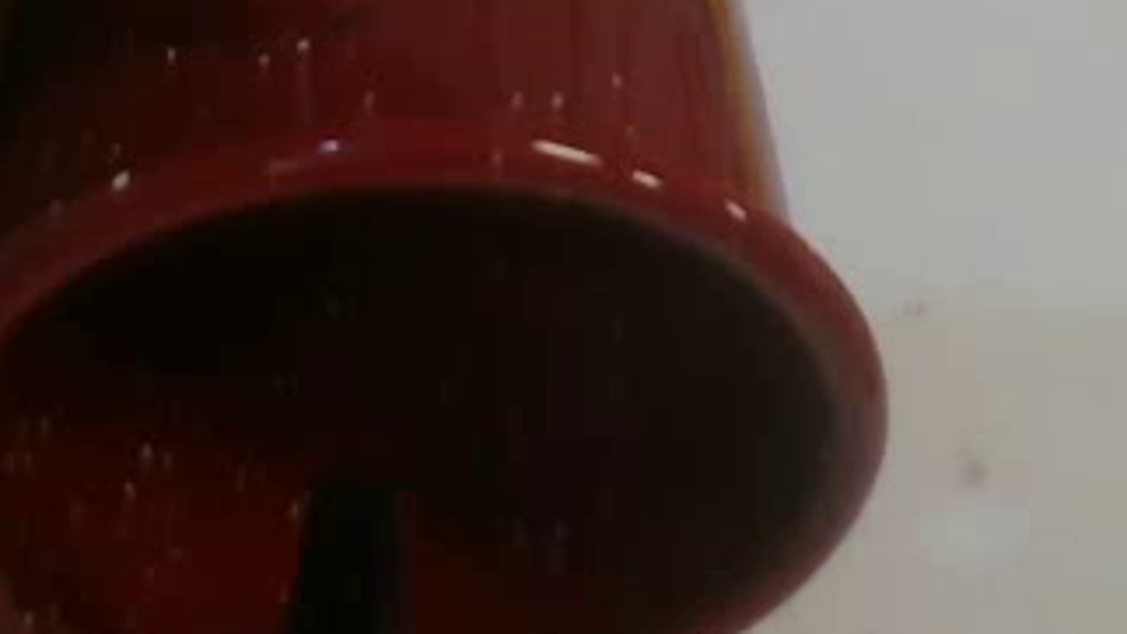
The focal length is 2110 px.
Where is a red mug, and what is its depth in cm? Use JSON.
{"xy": [383, 169], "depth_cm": 18.8}
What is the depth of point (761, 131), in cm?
22.1
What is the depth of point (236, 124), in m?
0.191
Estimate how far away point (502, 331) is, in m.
0.281
